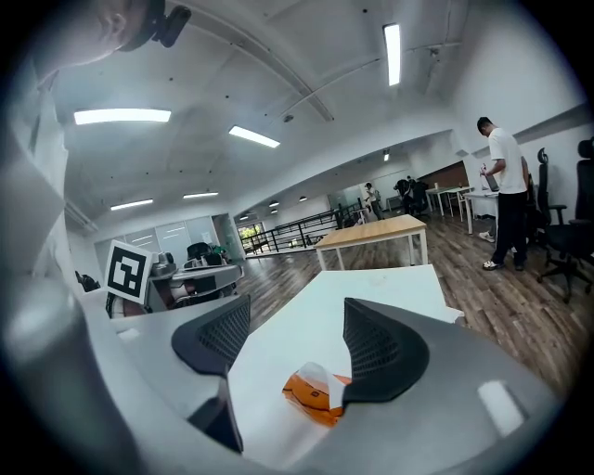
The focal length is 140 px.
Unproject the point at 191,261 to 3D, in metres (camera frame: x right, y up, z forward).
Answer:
(-1.239, -0.348, 1.396)

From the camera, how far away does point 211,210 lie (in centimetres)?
466.6

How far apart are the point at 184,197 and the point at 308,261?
3.781 metres

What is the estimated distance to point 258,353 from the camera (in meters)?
0.341

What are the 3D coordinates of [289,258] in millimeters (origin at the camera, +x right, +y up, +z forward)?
(-232, -770, 3960)

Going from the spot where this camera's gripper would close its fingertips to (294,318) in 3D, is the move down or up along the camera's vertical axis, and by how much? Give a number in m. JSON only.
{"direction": "down", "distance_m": 0.277}

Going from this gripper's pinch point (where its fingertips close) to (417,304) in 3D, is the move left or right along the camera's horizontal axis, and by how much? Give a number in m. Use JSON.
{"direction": "right", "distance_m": 0.371}

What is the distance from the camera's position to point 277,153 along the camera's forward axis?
3.702 meters

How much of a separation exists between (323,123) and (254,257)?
15.715 ft

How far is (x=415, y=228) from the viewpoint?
101.7 cm

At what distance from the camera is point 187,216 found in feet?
12.935

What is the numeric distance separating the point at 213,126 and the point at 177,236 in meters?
3.380

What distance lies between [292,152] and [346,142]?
143.7cm

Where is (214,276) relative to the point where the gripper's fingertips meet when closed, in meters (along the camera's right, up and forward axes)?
(-0.112, -0.011, 0.074)

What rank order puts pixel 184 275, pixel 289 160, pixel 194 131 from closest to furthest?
pixel 184 275 < pixel 194 131 < pixel 289 160

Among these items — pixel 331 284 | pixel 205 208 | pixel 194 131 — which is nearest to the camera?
pixel 331 284

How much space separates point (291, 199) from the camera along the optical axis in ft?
17.437

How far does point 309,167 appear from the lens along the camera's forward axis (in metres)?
3.378

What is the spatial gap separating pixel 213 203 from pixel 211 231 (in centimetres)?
106.1

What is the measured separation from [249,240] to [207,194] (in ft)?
7.270

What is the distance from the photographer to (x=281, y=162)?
3732 millimetres

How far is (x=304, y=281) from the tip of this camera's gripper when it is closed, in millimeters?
2299

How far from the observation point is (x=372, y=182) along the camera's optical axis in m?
4.418

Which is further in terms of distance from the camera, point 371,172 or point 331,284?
point 371,172

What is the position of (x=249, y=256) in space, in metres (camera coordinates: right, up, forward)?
(-1.820, -0.947, 5.097)

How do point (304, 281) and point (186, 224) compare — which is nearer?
point (304, 281)
